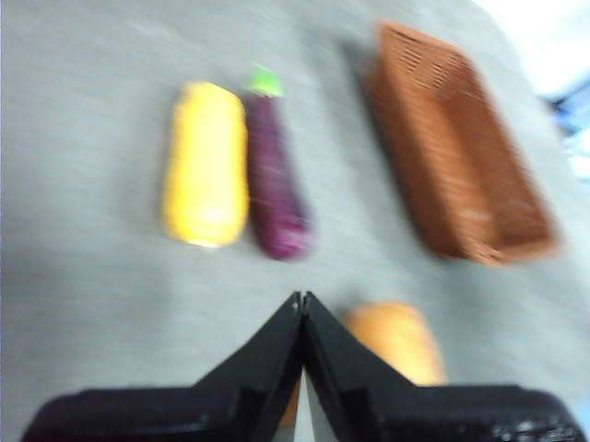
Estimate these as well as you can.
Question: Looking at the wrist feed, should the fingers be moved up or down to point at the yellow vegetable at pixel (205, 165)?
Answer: up

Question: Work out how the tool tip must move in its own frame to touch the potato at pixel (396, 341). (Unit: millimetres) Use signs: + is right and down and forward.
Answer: (+61, +94, +110)

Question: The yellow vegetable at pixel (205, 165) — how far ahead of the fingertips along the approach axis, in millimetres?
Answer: 141

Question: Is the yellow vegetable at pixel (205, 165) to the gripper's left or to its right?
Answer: left

